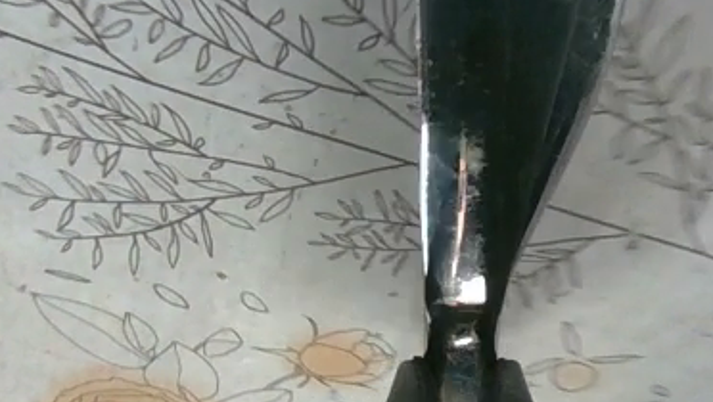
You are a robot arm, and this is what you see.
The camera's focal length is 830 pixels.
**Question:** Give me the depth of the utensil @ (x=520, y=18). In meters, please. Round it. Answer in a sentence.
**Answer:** From the lens, the utensil @ (x=520, y=18) is about 0.11 m away.

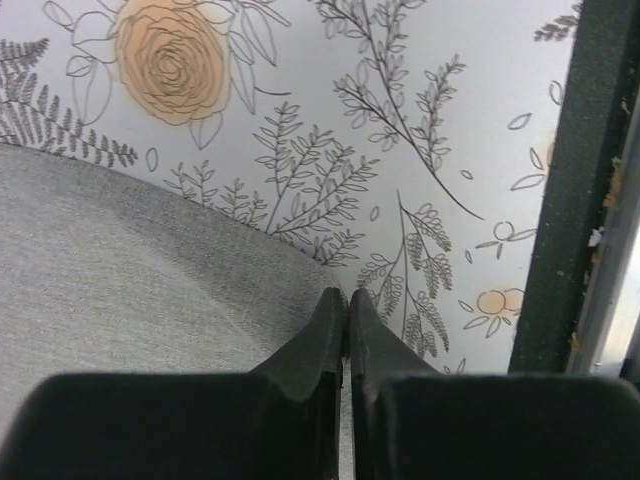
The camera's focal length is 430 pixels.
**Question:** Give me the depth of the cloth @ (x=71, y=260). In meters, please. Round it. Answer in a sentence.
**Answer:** From the lens, the cloth @ (x=71, y=260) is about 0.19 m away.

